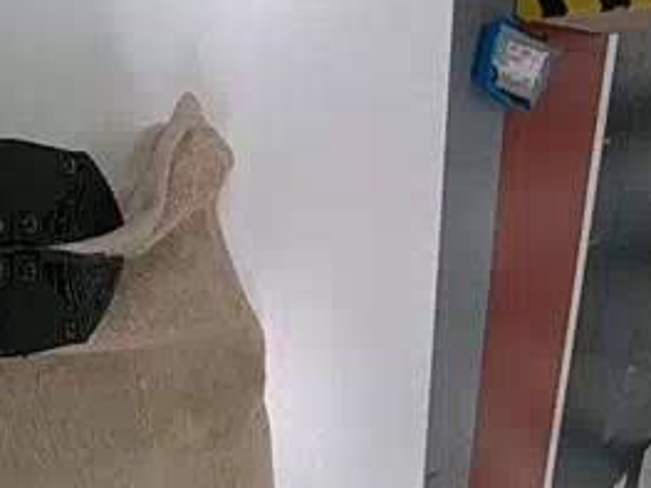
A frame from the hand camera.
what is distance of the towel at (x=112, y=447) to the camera 25.9 centimetres
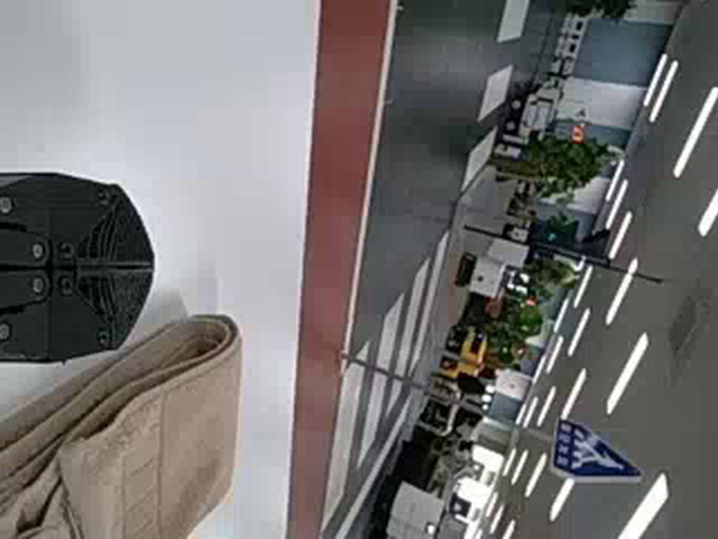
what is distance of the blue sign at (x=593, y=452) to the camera 307.5 centimetres
